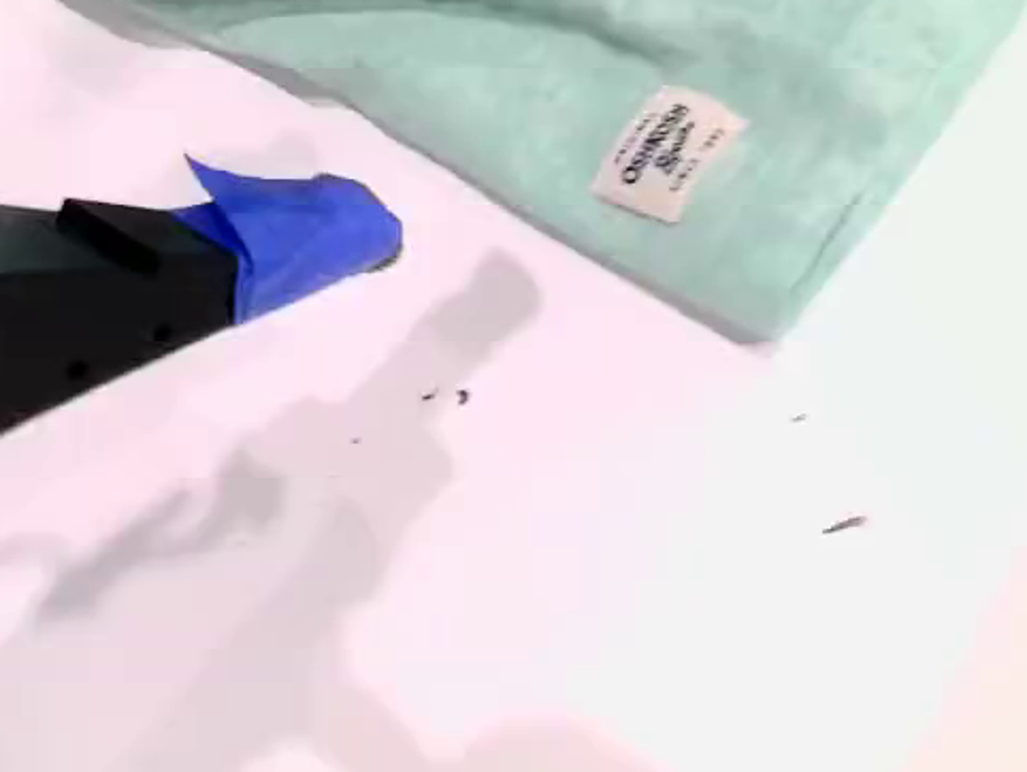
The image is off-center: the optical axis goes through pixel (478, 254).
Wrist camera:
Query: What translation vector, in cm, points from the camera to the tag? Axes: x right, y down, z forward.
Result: (3.6, -2.1, 17.7)
